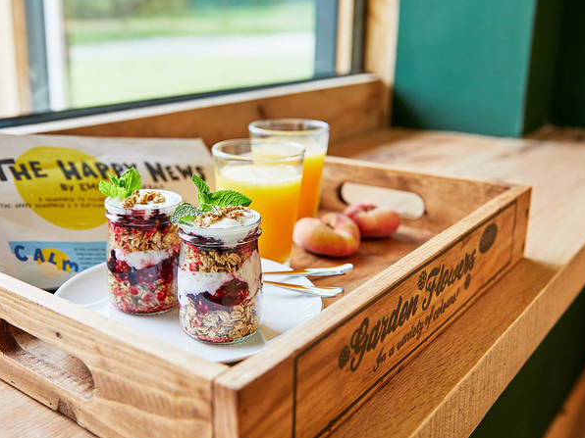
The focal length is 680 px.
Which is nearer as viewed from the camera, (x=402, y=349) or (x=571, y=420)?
(x=402, y=349)

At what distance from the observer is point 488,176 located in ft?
4.58

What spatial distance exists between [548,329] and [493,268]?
0.13 m

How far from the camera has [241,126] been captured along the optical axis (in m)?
1.41

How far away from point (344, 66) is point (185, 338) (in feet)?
4.75

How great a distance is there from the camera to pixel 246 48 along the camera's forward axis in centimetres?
1096

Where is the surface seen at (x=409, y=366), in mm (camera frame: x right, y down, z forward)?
(107, 137, 657)

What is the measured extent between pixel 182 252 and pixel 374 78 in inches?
55.0

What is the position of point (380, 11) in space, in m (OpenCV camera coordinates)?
(0.24, -0.58, 1.92)

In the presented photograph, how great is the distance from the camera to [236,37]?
11534 millimetres

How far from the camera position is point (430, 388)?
622 mm

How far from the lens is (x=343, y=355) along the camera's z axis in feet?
1.77

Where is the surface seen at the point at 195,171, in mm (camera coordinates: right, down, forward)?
(-135, -66, 946)

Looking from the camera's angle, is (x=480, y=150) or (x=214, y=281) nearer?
(x=214, y=281)

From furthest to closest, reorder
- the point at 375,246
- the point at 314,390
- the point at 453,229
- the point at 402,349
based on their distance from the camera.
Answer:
1. the point at 375,246
2. the point at 453,229
3. the point at 402,349
4. the point at 314,390

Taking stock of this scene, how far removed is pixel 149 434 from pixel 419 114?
1566 millimetres

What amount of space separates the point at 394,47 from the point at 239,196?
142cm

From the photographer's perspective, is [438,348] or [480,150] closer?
[438,348]

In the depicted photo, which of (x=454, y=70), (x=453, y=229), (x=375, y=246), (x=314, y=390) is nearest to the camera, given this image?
(x=314, y=390)

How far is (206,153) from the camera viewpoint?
0.98 meters

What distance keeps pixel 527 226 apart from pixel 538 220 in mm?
151

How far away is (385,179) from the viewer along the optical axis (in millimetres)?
1072

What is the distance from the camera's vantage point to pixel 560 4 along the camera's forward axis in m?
1.88
